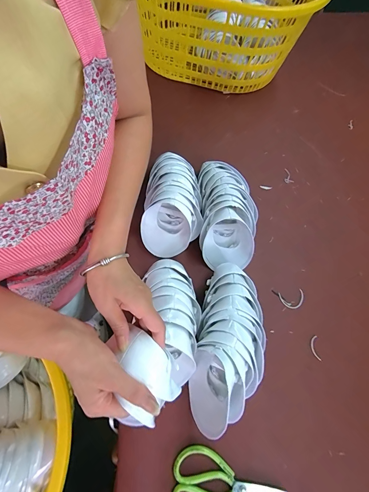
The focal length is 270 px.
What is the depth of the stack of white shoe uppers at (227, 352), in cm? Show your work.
Edge pixels: (245, 272), (215, 440)
Physical size: about 33.5 cm
Size in the image = sqrt((245 - 215)^2 + (440 - 272)^2) = 171 px
Distance = focal length * physical size / size in the image = 270 * 33.5 / 171 = 52.9 cm
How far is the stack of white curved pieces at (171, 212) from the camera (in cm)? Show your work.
Edge pixels: (178, 154), (160, 258)
Physical size: about 26.1 cm
Size in the image = sqrt((178 - 160)^2 + (258 - 154)^2) = 106 px
Distance = focal length * physical size / size in the image = 270 * 26.1 / 106 = 66.5 cm
